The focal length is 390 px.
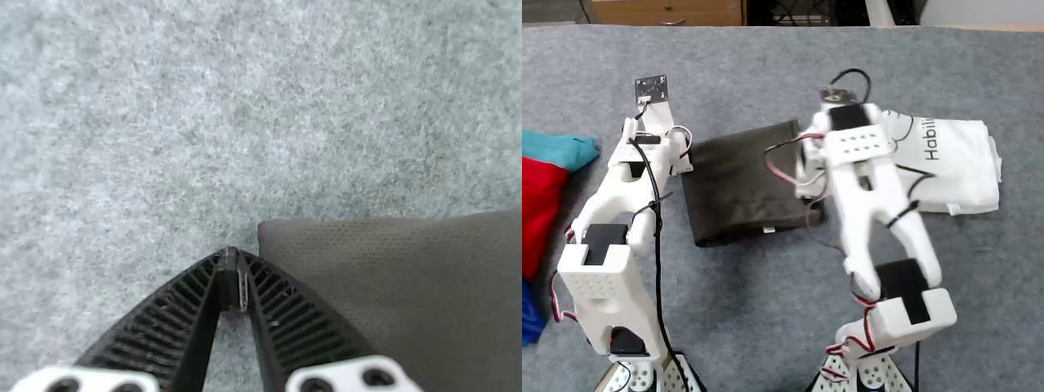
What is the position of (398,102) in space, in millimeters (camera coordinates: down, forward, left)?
(-29, 123, -43)

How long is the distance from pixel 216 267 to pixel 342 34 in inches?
3.17

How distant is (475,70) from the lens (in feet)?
0.41

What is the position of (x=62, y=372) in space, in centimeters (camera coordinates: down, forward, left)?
(3.3, 7.3, 3.7)

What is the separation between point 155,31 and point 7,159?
0.190 ft

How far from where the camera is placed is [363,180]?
0.12 metres

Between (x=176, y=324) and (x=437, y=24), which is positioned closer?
(x=176, y=324)

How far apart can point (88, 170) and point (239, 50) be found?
58mm

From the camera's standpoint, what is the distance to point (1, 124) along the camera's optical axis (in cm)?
11.3

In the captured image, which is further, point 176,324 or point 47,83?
point 47,83

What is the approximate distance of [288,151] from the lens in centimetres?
12.1

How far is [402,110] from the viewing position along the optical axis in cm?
12.3

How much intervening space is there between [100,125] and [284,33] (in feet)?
0.20

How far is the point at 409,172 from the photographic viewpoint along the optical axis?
12.4 centimetres

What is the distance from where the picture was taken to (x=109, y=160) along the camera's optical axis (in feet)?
0.38

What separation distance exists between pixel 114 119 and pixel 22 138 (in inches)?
1.07

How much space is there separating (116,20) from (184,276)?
0.256ft

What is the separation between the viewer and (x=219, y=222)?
0.12 meters

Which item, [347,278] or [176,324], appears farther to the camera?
[347,278]

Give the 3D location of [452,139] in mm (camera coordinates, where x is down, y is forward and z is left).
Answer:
(-18, 125, -61)

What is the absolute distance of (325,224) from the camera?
0.384ft
